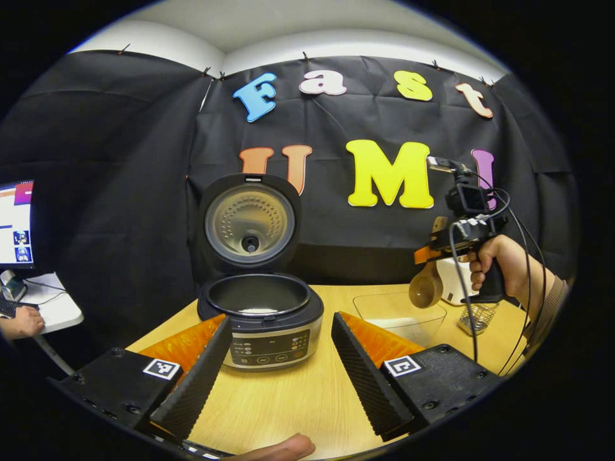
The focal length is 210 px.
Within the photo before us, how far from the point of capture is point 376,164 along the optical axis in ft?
2.285

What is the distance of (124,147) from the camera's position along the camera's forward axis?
1.724 feet

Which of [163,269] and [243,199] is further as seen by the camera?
[163,269]

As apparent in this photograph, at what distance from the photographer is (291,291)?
1.313ft

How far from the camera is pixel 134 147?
22.35 inches

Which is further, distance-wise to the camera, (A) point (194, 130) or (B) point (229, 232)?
(A) point (194, 130)

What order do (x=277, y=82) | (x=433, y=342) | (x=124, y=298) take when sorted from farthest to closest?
(x=277, y=82) → (x=124, y=298) → (x=433, y=342)

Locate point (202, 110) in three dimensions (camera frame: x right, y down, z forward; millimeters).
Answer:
(-557, -773, 833)

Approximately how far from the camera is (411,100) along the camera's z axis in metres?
0.627

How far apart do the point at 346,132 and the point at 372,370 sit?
0.840m

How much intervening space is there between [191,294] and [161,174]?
0.672 meters

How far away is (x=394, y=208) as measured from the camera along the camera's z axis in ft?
2.307

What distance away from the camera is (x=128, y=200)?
0.590 meters

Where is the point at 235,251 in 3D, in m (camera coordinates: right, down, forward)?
(-0.157, 0.054, 0.423)

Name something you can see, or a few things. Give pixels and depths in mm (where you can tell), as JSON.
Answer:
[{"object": "pale wooden table", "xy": [286, 396]}, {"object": "round black-and-silver rice cooker", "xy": [261, 319], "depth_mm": 256}, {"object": "brown wooden spoon", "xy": [426, 289]}, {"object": "small wire chopstick holder", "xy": [476, 318]}, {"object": "lit monitor", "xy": [3, 223]}, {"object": "clear plastic tub", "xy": [400, 314]}]

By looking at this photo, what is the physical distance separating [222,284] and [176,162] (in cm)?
77.5

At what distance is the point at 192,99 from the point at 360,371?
1311 millimetres

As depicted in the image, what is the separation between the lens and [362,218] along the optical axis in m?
0.735
